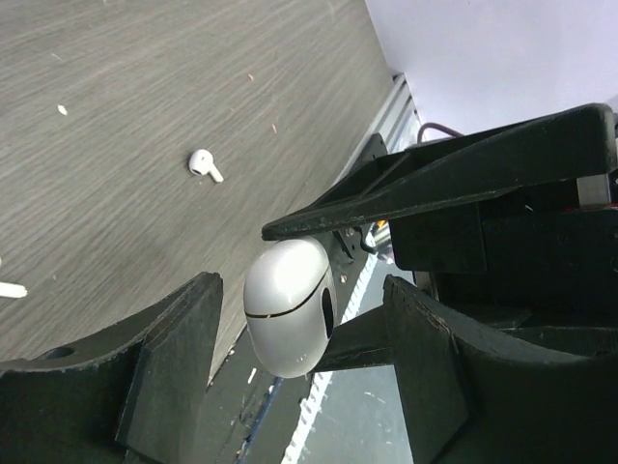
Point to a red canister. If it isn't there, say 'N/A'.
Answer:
N/A
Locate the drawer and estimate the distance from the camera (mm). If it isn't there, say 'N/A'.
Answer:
N/A
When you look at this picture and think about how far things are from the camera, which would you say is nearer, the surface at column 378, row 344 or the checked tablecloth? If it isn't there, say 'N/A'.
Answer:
N/A
